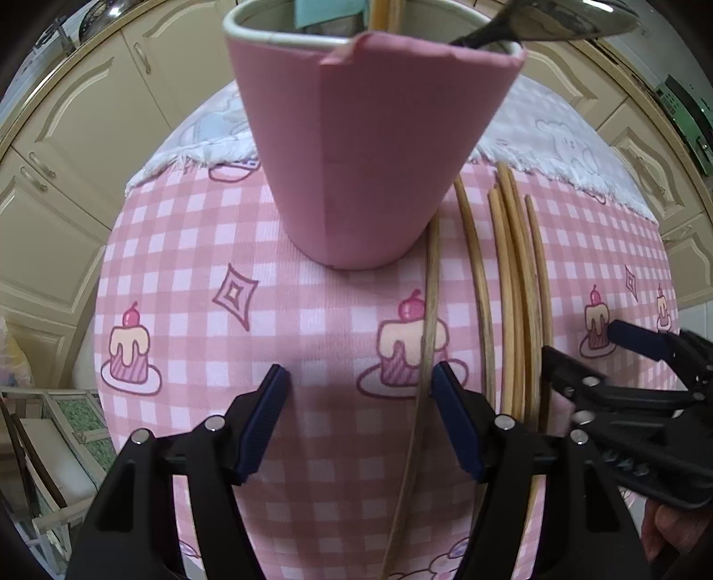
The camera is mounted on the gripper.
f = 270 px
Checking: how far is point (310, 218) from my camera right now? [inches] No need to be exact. about 4 in
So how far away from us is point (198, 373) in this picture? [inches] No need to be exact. about 5 in
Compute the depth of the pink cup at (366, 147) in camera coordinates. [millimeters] about 53 mm
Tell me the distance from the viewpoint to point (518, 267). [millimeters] about 140 mm
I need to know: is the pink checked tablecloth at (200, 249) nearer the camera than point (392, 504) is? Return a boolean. false
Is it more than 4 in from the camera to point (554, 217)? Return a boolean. true
